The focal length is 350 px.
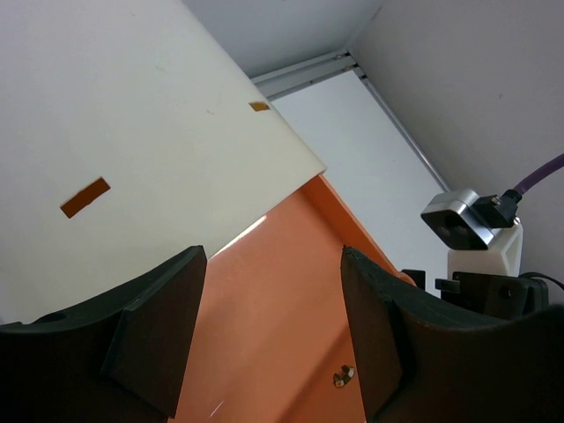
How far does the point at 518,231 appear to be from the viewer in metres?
0.23

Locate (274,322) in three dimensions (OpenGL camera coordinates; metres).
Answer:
(-0.007, -0.077, -0.239)

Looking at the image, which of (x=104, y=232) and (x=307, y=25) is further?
(x=307, y=25)

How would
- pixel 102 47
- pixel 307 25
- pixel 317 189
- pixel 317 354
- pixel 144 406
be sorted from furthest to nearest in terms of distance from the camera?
pixel 307 25 > pixel 317 189 > pixel 317 354 > pixel 102 47 > pixel 144 406

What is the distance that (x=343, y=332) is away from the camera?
264mm

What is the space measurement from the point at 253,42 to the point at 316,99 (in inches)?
5.85

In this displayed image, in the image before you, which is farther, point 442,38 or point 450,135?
point 450,135

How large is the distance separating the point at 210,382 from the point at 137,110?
6.35 inches

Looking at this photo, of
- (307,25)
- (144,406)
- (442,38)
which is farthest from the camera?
(442,38)

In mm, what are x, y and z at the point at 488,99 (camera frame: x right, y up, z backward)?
(370, 205, -622)

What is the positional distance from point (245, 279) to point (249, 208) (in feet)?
0.27

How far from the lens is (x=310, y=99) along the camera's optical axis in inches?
23.35

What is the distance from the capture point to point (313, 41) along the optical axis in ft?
2.03

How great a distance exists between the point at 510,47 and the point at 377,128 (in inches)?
9.58

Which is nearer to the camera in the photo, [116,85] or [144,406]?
[144,406]

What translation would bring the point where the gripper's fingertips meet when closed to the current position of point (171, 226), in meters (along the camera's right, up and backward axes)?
(-0.045, 0.012, -0.007)

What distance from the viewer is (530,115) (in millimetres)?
589

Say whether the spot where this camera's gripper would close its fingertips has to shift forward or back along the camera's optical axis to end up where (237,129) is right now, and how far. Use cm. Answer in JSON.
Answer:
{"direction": "forward", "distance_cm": 4.2}

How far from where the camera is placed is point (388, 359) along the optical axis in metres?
0.08

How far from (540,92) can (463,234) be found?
48.7cm

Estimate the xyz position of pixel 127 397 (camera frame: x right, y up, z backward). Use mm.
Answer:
(-37, -43, -79)

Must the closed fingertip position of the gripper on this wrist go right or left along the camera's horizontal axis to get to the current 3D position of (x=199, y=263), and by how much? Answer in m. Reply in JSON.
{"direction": "left", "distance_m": 0.029}

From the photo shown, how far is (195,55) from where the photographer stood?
0.20 meters

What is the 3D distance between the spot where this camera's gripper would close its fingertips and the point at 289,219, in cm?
12.1

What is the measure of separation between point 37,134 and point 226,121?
0.09 metres

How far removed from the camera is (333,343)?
0.843 ft

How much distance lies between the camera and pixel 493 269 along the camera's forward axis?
0.765 feet
